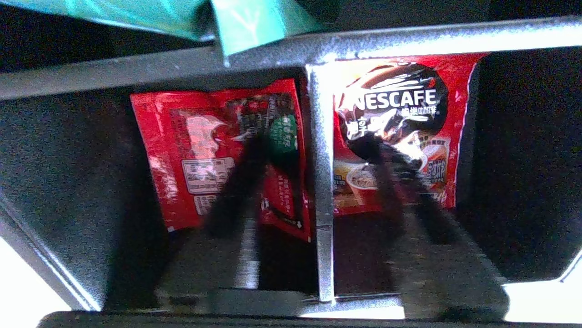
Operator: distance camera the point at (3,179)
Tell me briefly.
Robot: The point at (3,179) sits about 117 mm away.
